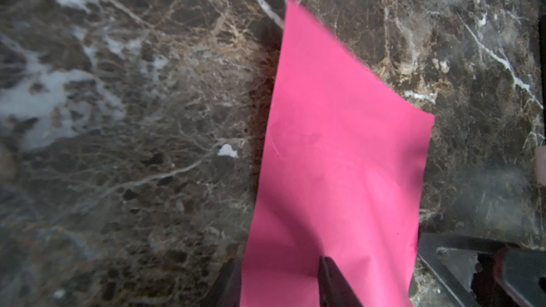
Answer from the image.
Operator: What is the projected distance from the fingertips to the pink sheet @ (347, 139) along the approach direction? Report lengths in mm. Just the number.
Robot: 55
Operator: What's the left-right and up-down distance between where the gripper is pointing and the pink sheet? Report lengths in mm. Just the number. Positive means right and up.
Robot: (43, 32)
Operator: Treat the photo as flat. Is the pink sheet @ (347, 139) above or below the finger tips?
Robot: above
